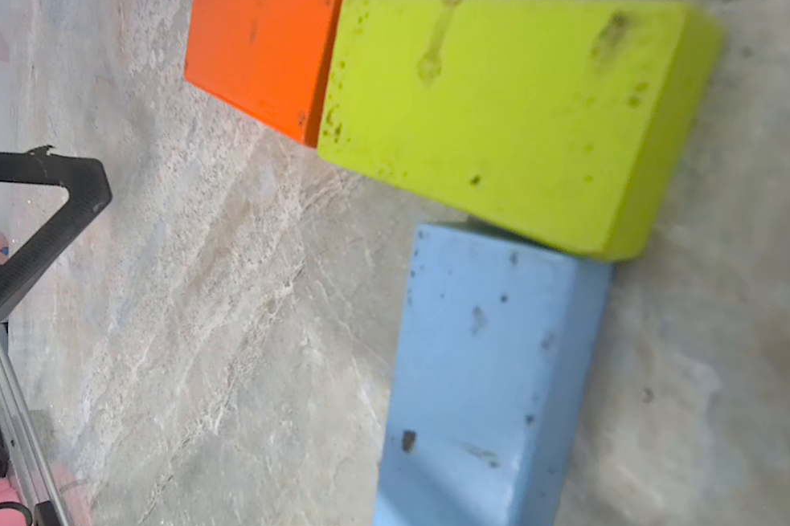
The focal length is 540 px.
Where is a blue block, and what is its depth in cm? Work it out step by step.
Position in the image: (488, 417)
Edge pixels: (389, 406), (570, 450)
Size in pixels = sqrt((570 - 389)^2 + (450 - 406)^2) = 186 px
Actual size ≈ 3.1 cm
Distance from the camera = focal length * actual size / size in pixels = 540 * 3.1 / 186 = 9.0 cm
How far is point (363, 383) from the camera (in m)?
0.13
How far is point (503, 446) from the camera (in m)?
0.09
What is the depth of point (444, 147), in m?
0.09
